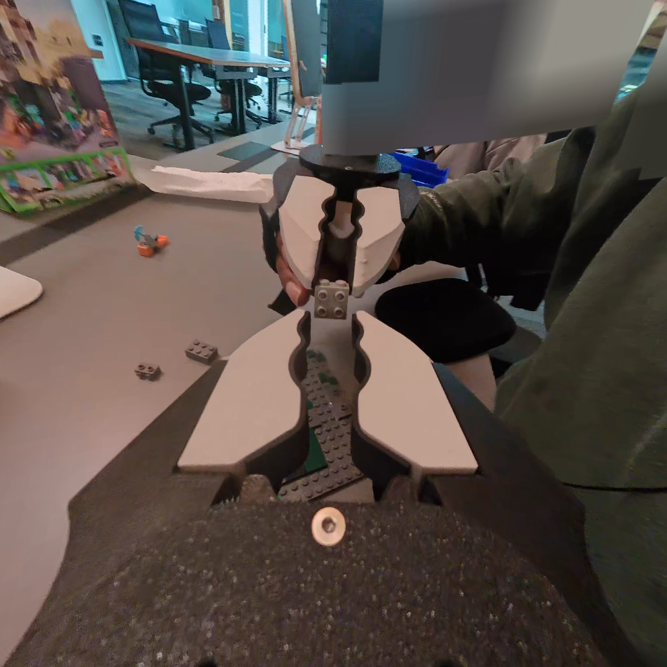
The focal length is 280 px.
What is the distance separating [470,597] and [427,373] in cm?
5.6

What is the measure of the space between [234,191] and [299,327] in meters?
0.482

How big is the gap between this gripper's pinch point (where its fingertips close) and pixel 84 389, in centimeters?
22.8

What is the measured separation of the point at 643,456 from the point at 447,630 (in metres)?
0.188

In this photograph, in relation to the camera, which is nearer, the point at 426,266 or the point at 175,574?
the point at 175,574

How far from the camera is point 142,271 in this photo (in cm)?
34.6

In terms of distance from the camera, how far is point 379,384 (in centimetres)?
8.5

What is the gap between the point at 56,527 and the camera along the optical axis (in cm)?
16.8

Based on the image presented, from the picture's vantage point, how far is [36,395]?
0.220 metres

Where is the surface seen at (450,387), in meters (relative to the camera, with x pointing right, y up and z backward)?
(0.035, -0.016, -0.085)

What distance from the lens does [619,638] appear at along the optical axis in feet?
0.134

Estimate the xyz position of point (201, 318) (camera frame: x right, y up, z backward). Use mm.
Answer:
(-145, 17, -308)

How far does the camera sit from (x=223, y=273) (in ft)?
1.218

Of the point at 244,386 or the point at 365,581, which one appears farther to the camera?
the point at 244,386

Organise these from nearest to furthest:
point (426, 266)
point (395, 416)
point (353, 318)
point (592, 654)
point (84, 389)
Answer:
point (592, 654)
point (395, 416)
point (353, 318)
point (84, 389)
point (426, 266)

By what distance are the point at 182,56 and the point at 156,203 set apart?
2.912m

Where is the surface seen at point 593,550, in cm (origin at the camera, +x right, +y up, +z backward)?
(14.4, -11.9, -15.4)

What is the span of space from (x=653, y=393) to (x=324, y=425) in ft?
0.688

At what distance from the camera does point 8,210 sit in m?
0.377

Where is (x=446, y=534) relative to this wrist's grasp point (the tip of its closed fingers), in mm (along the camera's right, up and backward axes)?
(21, -44, 95)

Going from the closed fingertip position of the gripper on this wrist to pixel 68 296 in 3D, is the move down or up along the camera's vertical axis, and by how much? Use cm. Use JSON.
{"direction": "up", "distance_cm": 3.0}

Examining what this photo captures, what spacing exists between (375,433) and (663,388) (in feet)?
0.619

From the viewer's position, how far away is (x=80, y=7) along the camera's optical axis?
3.809 metres

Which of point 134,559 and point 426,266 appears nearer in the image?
point 134,559

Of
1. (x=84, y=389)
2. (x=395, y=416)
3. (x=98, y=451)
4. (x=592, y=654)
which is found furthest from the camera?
(x=84, y=389)

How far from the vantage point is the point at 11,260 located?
12.74 inches

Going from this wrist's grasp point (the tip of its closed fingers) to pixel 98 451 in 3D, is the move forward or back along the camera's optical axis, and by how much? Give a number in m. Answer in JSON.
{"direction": "forward", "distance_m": 0.056}
